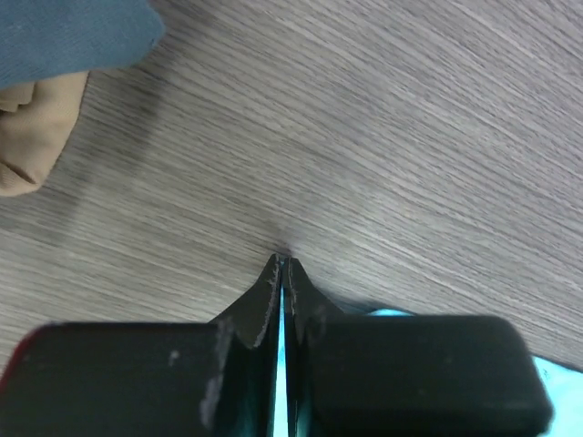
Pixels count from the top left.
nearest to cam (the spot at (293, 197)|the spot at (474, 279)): spot at (293, 197)
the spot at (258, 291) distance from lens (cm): 10.2
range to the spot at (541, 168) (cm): 16.3
